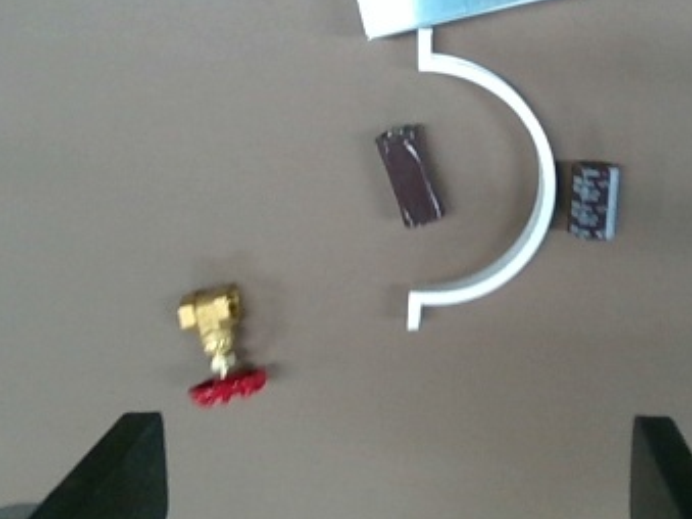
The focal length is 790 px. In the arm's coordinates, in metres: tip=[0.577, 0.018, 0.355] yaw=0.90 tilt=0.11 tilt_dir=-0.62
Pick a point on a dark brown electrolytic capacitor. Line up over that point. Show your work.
Dark brown electrolytic capacitor: at (403, 150)
Spot straight below the gripper: (428, 147)
Offset right in the picture ~ -0.015 m
Offset up in the picture ~ 0.003 m
Picture right, in the arm's axes = (cos(yaw), sin(yaw)) = (cos(0.90), sin(0.90)) = (0.622, 0.783)
Picture up, in the arm's axes = (-sin(yaw), cos(yaw)) = (-0.783, 0.622)
Move = offset right * picture right + offset up * picture up = -0.015 * (0.622, 0.783) + 0.003 * (-0.783, 0.622) = (-0.012, -0.010) m
Target = tip + move = (0.577, 0.018) + (-0.012, -0.010) = (0.565, 0.008) m
Length of the move = sqrt((-0.012)**2 + (-0.010)**2) = 0.016 m
Already lined up (within 0.02 m)? 0.016 < 0.02, so yes
